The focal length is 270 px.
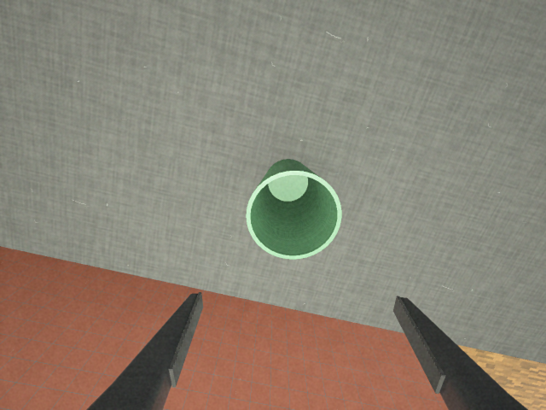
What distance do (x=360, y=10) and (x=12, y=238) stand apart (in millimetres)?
446

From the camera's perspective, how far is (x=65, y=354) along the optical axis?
574mm

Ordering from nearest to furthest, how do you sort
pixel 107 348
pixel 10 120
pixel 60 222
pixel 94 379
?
pixel 10 120 → pixel 60 222 → pixel 94 379 → pixel 107 348

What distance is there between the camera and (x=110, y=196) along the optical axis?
0.998 feet

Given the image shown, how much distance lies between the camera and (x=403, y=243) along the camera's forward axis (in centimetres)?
32.1

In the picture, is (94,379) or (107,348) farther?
(107,348)

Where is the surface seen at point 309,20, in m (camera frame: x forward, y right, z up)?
(0.246, 0.033, 0.166)

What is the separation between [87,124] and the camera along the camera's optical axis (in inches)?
10.96

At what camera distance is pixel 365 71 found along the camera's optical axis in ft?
0.85

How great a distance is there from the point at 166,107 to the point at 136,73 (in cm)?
3.9

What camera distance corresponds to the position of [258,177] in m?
0.30

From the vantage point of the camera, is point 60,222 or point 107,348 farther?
point 107,348

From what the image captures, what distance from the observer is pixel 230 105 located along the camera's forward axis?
271 mm

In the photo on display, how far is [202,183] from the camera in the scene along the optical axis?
0.30 m

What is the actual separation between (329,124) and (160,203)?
20.2 centimetres

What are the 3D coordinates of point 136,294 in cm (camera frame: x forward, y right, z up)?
(77.5, -38.5, -25.2)
